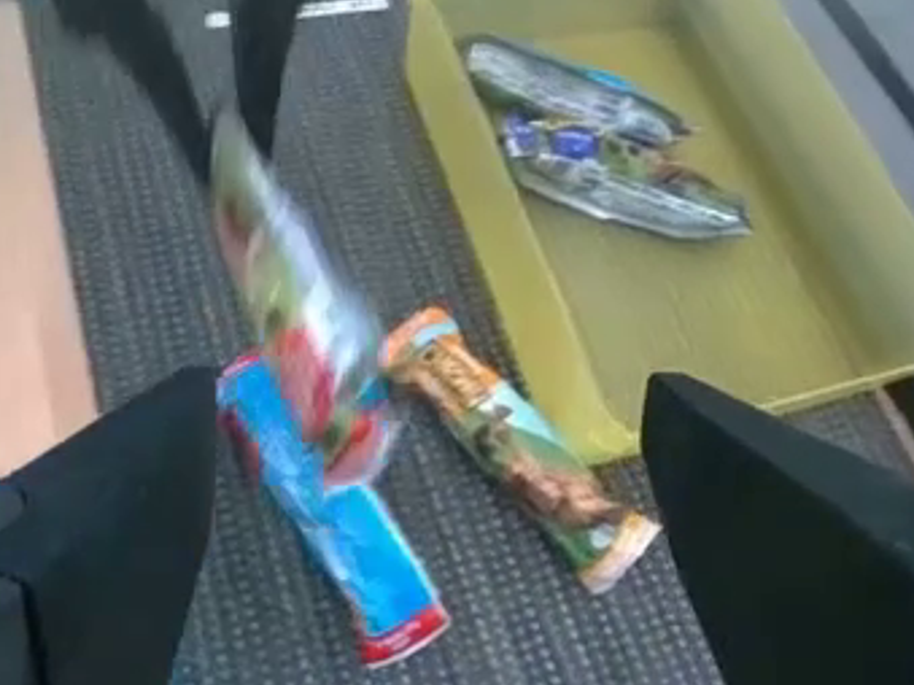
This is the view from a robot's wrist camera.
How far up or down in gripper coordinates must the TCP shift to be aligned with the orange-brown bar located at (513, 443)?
Down 0.135 m
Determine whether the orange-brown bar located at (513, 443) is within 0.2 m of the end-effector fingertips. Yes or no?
No
